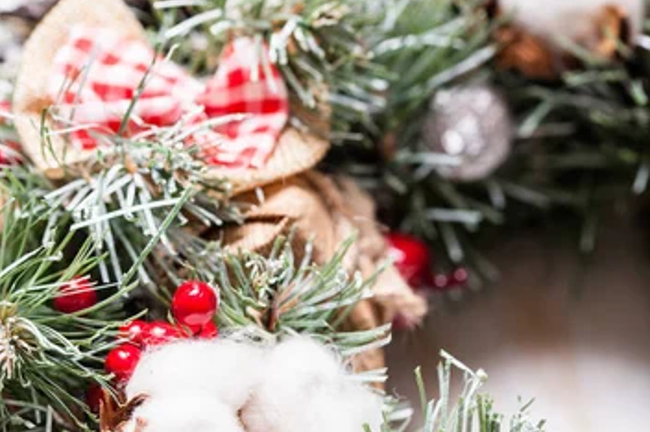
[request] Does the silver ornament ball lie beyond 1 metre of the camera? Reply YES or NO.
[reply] NO
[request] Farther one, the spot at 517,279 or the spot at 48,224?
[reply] spot at 517,279
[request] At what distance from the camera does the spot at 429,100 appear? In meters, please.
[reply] 0.576
